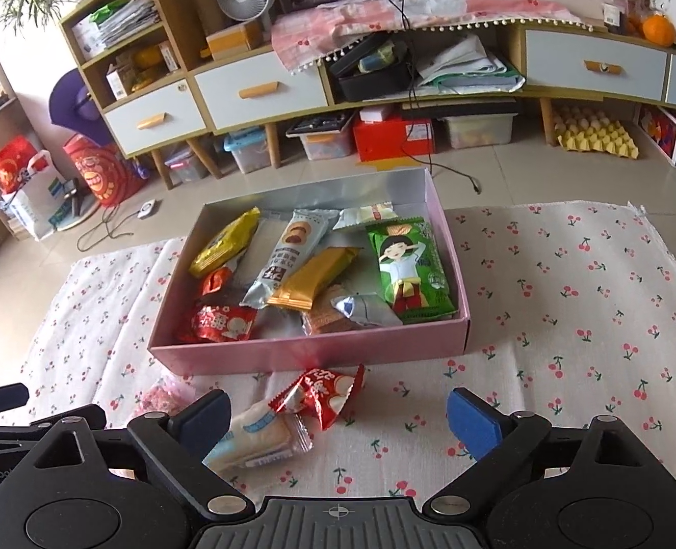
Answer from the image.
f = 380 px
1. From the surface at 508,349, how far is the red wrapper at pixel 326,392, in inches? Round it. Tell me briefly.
The distance is about 6 in.
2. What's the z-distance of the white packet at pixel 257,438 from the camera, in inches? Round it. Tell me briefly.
Roughly 9 in from the viewpoint.
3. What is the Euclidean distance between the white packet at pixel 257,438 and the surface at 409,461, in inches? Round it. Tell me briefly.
About 4 in, straight-line.
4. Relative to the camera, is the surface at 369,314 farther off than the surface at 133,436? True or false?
true
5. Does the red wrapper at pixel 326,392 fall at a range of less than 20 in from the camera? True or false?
true
